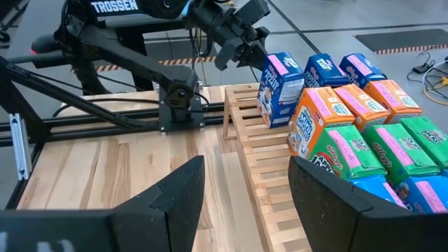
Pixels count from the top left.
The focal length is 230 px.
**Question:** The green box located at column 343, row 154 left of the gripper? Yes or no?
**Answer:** no

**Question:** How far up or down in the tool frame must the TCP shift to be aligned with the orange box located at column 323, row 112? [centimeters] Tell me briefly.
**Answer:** Go 3.1 cm down.

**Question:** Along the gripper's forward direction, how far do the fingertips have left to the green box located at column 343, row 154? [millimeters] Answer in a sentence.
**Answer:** Along the gripper's pointing direction, the green box located at column 343, row 154 lies ahead of the fingertips by 131 mm.

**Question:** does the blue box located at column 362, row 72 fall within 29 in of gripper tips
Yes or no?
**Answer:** yes

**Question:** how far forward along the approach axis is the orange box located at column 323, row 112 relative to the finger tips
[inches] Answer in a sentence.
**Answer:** Projected onto the approach axis, the distance from the fingertips to the orange box located at column 323, row 112 comes to 7.6 in.

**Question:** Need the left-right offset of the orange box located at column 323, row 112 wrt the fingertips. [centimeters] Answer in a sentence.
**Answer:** The sideways correction needed to align the end effector with the orange box located at column 323, row 112 is 11.6 cm right.

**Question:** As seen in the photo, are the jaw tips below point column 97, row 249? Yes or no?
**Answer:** No.

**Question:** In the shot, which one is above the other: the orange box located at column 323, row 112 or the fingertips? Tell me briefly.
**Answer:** The orange box located at column 323, row 112 appears above the fingertips in the shot.

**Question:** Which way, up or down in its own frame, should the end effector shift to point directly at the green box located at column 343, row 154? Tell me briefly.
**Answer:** It's down in the gripper's frame.

